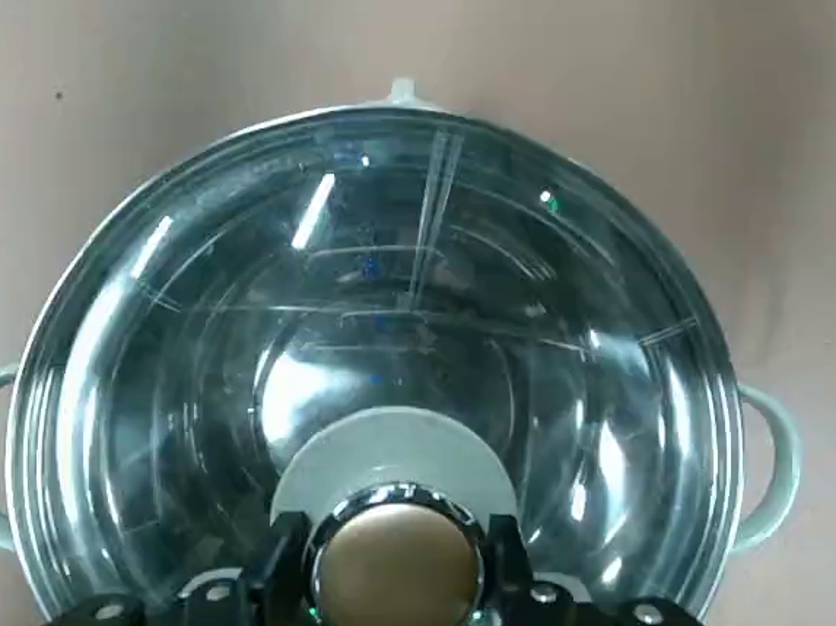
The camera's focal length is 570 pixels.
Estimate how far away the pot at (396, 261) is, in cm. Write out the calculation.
True size ~ 21.6 cm
Edge pixels: (25, 349), (725, 348)
Apparent size = sqrt((725 - 25)**2 + (349 - 348)**2) = 700 px
Depth = focal length * true size / apparent size = 570 * 21.6 / 700 = 17.6 cm
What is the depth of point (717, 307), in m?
0.325
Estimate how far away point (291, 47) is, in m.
0.292
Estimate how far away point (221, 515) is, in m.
0.202
